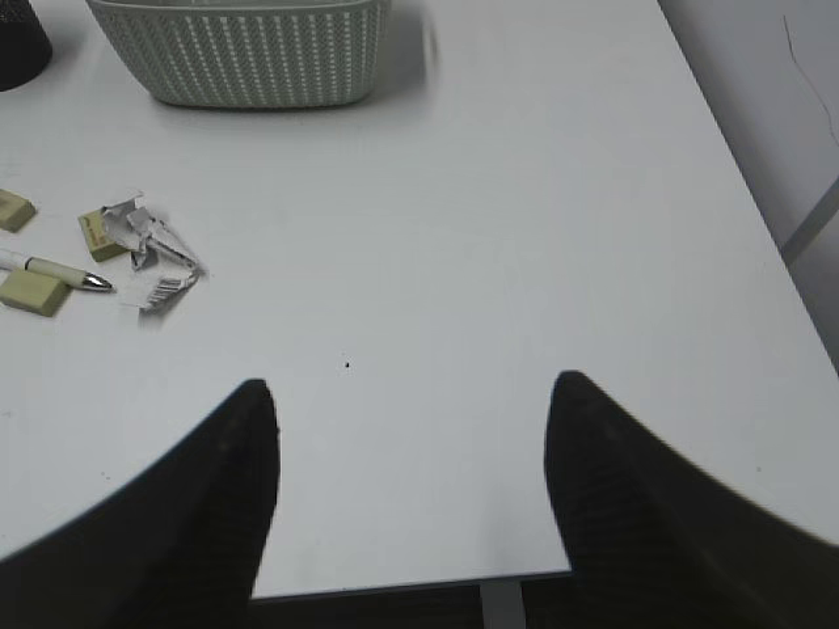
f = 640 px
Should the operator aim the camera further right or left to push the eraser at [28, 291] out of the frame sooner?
Right.
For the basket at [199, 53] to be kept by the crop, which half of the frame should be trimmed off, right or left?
Right.
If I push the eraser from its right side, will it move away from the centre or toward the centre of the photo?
Away from the centre.
